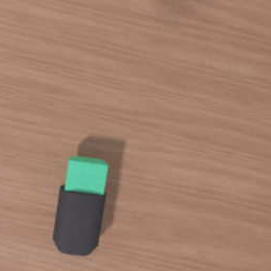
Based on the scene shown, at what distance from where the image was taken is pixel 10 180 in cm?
28.3

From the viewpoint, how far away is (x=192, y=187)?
0.303 meters

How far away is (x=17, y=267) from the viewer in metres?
0.293

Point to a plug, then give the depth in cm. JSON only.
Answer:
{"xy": [80, 207], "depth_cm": 27.3}

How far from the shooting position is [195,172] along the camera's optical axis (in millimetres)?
301

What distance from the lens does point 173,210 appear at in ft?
0.996

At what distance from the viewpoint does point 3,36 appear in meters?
0.268

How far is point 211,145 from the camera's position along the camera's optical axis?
0.300m

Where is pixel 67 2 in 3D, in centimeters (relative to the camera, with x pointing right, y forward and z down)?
(-3.8, 27.1, -7.6)

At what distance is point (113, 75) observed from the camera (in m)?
0.282
